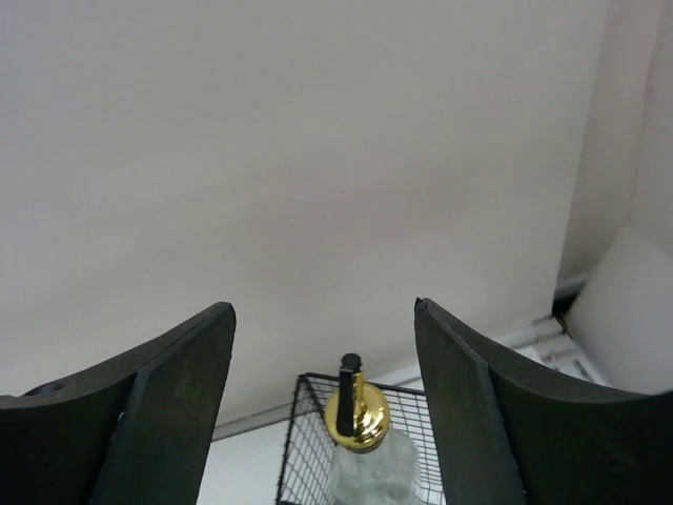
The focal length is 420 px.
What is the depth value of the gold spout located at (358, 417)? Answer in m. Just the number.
0.207
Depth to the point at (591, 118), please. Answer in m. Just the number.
0.401
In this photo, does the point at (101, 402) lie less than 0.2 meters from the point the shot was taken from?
yes
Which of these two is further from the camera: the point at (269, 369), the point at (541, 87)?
point at (269, 369)
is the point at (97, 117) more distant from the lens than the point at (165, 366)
yes
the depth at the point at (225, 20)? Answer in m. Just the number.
0.290
